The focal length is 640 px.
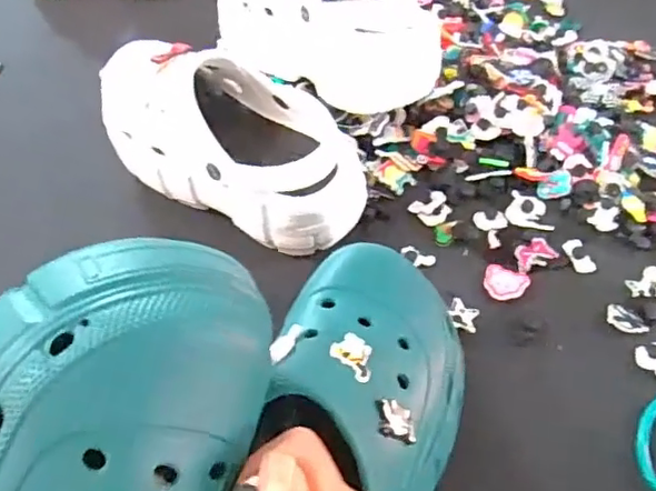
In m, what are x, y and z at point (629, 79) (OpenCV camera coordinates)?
(0.305, -0.168, 0.643)

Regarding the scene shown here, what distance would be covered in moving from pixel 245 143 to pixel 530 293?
0.801 feet

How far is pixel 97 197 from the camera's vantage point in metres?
0.73

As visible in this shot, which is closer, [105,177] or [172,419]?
[172,419]

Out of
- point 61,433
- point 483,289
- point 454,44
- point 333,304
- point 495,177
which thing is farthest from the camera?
point 454,44

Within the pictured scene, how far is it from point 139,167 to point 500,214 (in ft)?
0.98

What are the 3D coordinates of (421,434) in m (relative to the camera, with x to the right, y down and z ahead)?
(0.048, 0.098, 0.328)

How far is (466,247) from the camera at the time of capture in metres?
0.51

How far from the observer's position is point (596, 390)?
0.42 metres

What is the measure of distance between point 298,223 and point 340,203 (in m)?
0.04

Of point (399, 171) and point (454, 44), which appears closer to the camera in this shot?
point (399, 171)

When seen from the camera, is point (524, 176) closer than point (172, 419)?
No

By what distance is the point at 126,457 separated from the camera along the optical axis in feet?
0.73

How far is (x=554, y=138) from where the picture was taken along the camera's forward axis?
557mm

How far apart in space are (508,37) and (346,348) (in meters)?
0.48

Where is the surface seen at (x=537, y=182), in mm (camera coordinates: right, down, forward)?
(180, -54, 547)

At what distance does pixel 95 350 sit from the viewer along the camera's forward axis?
221 mm

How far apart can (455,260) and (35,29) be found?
22.75 inches

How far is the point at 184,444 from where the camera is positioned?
234 millimetres

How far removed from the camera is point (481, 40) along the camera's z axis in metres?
0.67

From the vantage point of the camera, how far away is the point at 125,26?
77.9 centimetres

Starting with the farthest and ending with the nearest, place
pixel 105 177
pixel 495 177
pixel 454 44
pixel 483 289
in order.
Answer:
pixel 105 177 → pixel 454 44 → pixel 495 177 → pixel 483 289

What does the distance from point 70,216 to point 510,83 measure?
0.49m
